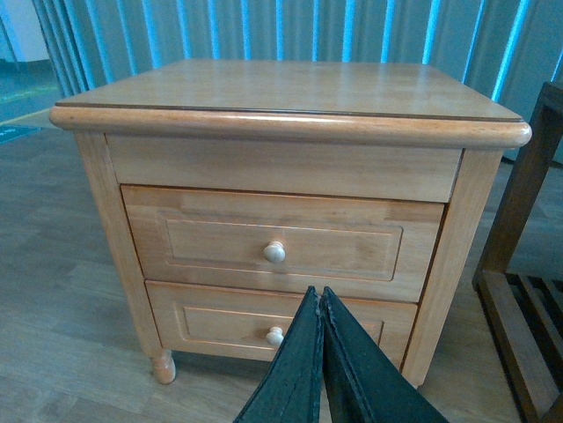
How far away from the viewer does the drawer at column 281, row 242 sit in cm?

42.1 cm

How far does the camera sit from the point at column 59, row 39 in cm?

166.6 cm

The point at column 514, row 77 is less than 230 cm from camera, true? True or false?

true

